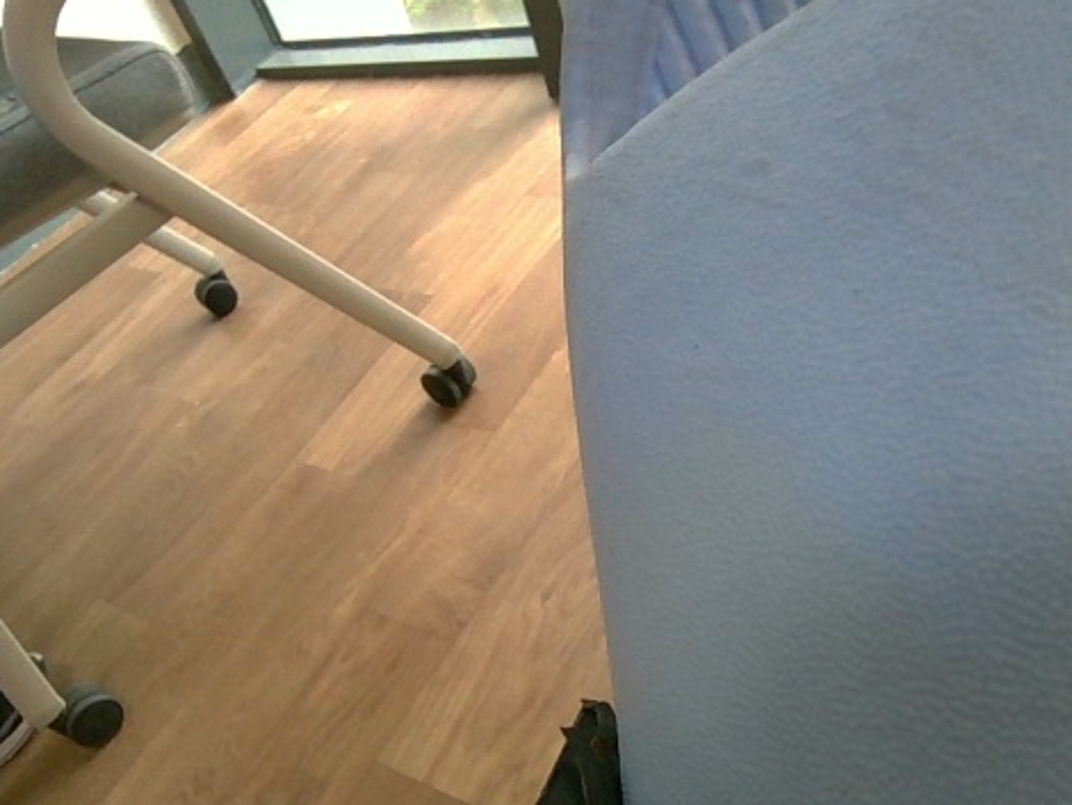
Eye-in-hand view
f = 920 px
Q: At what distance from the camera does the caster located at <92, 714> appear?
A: ~80.5 cm
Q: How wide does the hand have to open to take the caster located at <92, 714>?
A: ~4.9 cm
